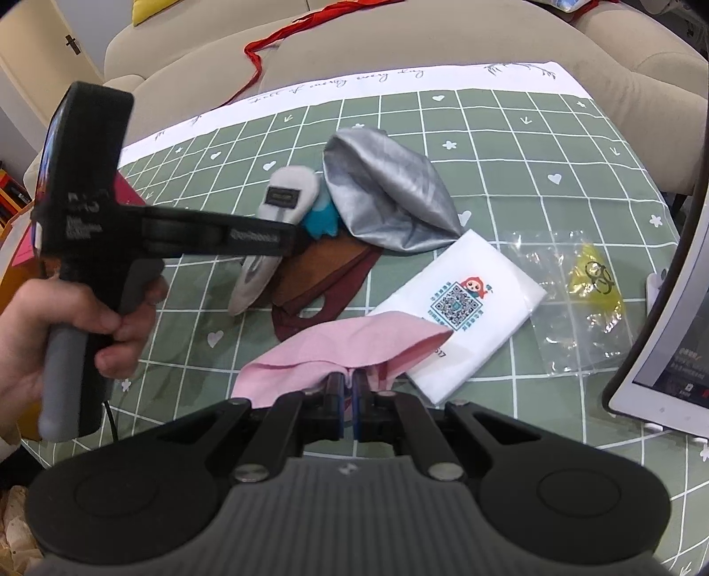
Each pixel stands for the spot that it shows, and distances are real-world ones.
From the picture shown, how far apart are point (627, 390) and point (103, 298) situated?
0.274m

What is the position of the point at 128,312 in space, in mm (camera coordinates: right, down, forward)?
(-118, 7, 150)

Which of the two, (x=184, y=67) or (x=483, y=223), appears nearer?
(x=483, y=223)

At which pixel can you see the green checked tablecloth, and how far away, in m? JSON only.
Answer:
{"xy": [553, 132], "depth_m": 0.273}

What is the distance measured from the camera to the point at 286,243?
0.183 meters

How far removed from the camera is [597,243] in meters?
0.206

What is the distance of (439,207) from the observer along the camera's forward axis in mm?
221

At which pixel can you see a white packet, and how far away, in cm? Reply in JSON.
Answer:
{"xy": [465, 305], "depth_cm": 19.3}

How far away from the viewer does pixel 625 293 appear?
183mm

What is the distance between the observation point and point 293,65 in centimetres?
50.1

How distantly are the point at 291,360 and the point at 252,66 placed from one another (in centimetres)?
68.9

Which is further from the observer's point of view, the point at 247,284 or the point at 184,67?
the point at 184,67

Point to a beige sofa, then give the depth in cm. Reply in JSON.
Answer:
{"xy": [399, 44], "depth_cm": 44.7}

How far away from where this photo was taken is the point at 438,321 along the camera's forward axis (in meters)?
0.195

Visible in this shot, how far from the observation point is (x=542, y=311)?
196mm

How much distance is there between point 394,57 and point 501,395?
0.514 meters

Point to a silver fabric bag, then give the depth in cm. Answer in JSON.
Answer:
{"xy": [390, 195], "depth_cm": 22.8}

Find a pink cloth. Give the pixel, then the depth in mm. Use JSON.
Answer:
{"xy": [336, 349], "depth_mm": 142}

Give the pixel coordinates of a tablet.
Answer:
(665,346)

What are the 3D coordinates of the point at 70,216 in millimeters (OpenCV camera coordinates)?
(-119, -35, 101)

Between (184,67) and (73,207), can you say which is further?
(184,67)

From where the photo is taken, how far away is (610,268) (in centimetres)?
19.5

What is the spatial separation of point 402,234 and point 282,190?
0.097 m
